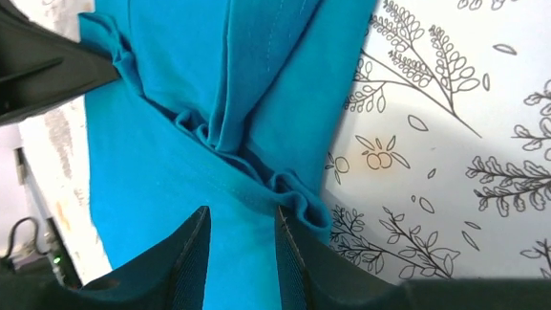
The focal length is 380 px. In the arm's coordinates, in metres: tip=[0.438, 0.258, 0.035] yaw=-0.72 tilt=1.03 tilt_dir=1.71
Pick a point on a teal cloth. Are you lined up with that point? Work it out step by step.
Teal cloth: pixel (231, 31)
Going straight down, the gripper lands at: (256, 207)
Offset right in the picture ≈ 0.009 m (measured parallel to the ground, though from here the point appears left of the landing spot)
Offset up in the picture ≈ 0.067 m
Picture right, in the arm's axes = (cos(yaw), sin(yaw)) = (cos(-0.72), sin(-0.72)) = (0.752, -0.659)
Picture up, in the arm's axes = (-sin(yaw), cos(yaw)) = (0.659, 0.752)
Move = offset right × picture right + offset up × picture up = 0.009 × (0.752, -0.659) + 0.067 × (0.659, 0.752) = (0.051, 0.044) m
Goal = tip + move = (0.438, 0.258) + (0.051, 0.044) = (0.489, 0.302) m
Distance to move = √(0.051² + 0.044²) = 0.067 m
Lined up (within 0.02 m)? 0.067 ≥ 0.02, so no
